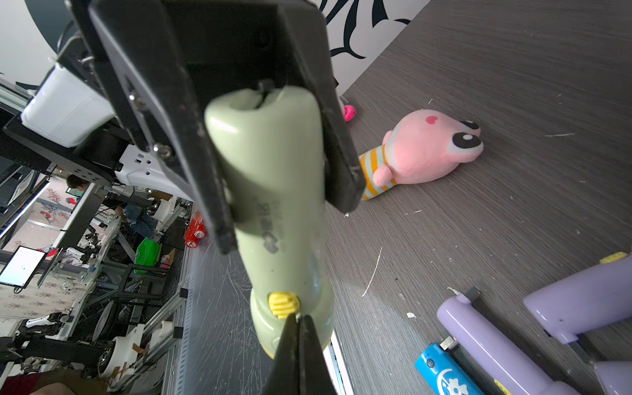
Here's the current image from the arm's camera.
| the yellow switch_width (millimetres) | 13 |
| the yellow switch distance from lens (millimetres) | 87 |
